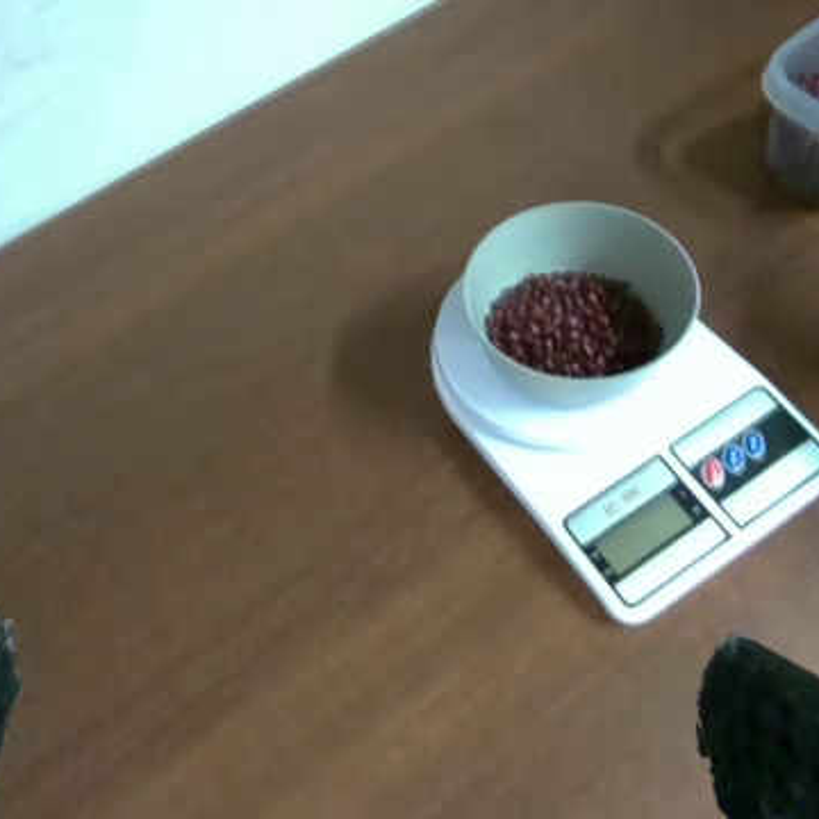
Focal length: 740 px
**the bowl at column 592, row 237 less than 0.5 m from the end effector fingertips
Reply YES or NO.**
YES

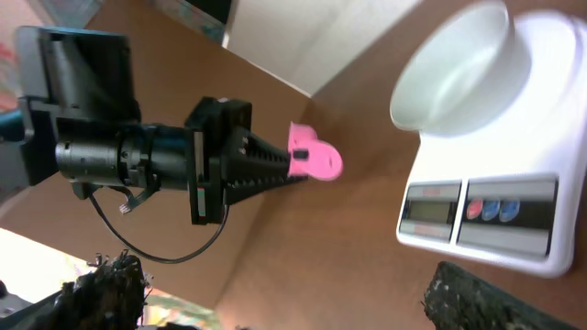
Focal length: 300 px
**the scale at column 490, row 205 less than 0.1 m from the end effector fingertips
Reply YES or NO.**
NO

